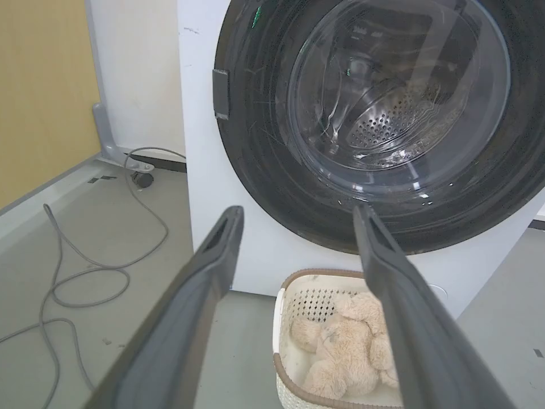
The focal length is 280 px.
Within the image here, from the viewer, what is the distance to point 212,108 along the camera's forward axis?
1.379 feet

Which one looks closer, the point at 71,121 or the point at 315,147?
the point at 315,147

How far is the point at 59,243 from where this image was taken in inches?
31.89

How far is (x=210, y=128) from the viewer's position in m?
0.440

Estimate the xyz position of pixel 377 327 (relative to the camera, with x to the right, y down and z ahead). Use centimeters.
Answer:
(19.0, 22.5, 49.0)

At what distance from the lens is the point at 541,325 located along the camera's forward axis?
0.647m

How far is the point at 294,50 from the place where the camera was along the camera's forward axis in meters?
0.369

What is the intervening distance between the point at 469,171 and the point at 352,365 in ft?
1.229

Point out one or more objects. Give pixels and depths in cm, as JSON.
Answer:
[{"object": "washing machine door", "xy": [409, 114], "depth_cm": 41.9}]

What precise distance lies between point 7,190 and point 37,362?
48.3cm

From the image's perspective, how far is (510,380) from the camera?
1.764ft

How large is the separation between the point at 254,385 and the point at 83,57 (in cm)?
104.8

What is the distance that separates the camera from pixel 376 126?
442 mm

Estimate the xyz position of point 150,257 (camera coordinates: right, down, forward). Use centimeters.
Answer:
(-32.4, 14.3, 78.6)

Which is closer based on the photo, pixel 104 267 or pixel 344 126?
pixel 344 126

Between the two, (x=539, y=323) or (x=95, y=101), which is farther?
(x=95, y=101)

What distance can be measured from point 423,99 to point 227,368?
0.600 m

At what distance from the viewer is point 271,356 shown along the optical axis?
57.9 cm
